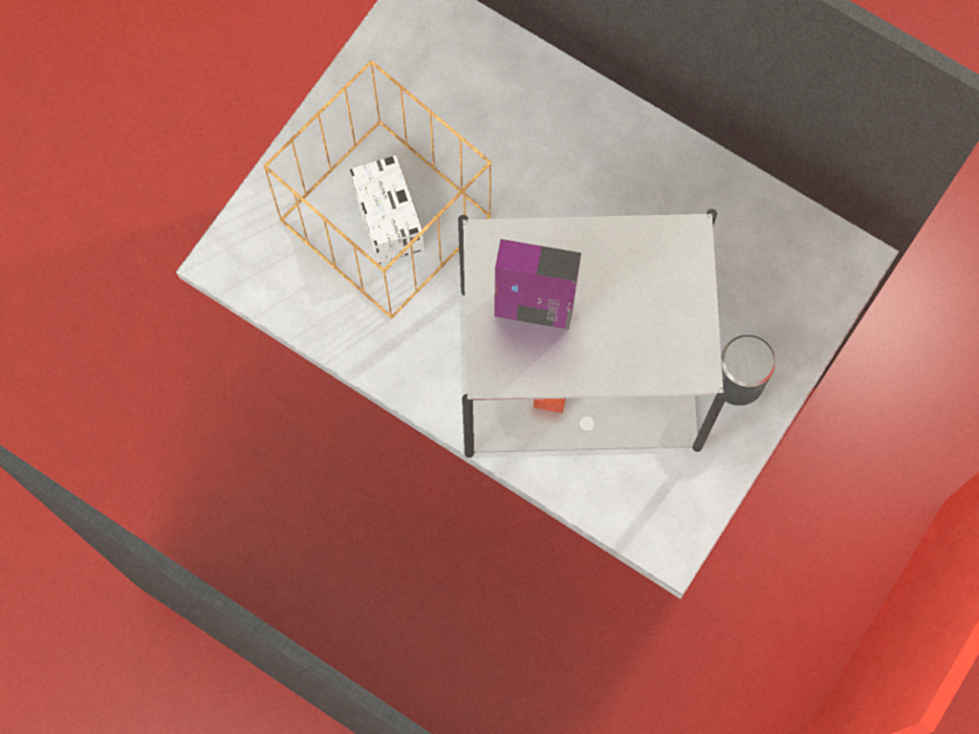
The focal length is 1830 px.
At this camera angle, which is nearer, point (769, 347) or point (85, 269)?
point (769, 347)

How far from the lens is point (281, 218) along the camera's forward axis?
264.5cm

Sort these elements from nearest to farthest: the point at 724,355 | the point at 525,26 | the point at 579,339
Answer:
the point at 579,339 → the point at 724,355 → the point at 525,26

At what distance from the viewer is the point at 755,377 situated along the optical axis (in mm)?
2477

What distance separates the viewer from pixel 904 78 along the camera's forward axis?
2.362 m

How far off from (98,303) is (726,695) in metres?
1.435

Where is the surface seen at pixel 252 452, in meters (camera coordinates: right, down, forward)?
(-0.457, 0.165, 3.527)

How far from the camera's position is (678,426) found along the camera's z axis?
256.3 centimetres

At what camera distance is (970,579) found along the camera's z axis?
2578mm

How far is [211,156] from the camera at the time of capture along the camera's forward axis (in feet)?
12.130

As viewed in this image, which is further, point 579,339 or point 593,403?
point 593,403

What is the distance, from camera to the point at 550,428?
2.561 m

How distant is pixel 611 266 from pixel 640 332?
0.095 metres

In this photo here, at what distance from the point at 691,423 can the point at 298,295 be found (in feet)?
1.936

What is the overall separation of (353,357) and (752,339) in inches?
22.21

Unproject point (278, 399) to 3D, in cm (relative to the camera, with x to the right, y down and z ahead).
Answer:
(-41.1, 6.2, 355.7)

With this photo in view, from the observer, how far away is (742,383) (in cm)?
247.7

